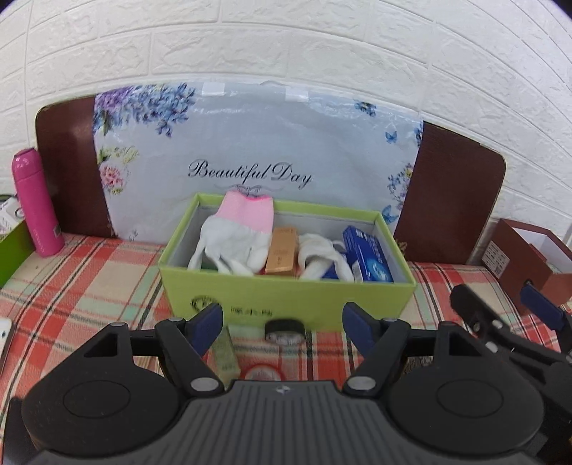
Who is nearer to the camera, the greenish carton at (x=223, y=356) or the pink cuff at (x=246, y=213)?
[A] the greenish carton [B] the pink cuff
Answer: A
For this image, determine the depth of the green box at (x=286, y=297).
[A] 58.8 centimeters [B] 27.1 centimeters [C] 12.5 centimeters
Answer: B
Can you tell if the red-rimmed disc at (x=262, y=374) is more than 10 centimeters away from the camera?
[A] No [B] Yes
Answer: B
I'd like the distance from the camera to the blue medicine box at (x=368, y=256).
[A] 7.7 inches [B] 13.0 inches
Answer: B
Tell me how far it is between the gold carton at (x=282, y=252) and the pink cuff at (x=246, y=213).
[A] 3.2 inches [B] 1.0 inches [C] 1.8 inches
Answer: A
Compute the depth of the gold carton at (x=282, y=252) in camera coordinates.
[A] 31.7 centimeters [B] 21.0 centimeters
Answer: A
